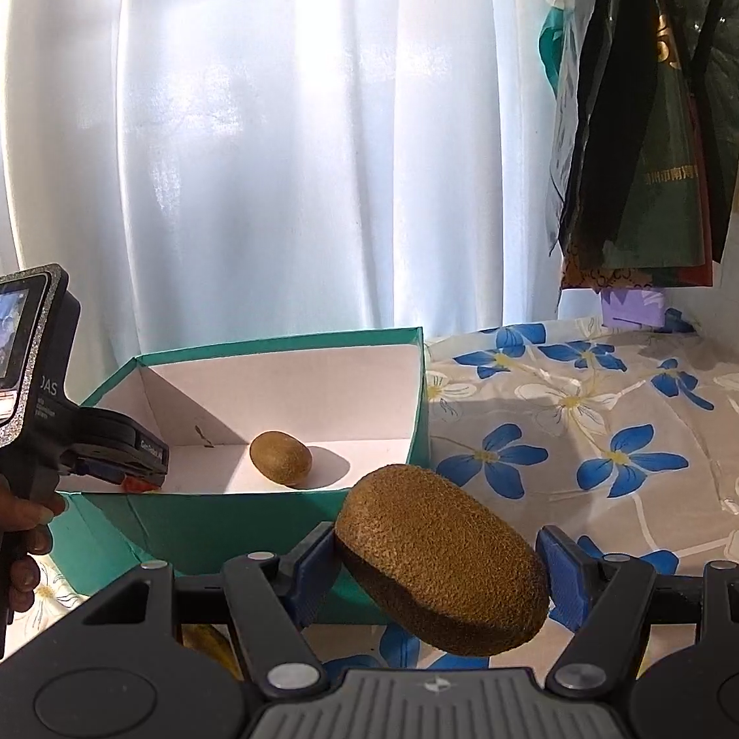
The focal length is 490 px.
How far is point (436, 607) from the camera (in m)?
0.112
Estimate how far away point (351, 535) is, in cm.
12.5
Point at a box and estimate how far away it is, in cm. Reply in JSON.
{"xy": [275, 538], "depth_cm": 24.0}
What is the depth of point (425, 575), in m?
0.115
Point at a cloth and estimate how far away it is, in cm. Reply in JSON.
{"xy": [724, 448], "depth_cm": 39.7}
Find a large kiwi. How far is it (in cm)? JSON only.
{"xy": [442, 558], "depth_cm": 11.6}
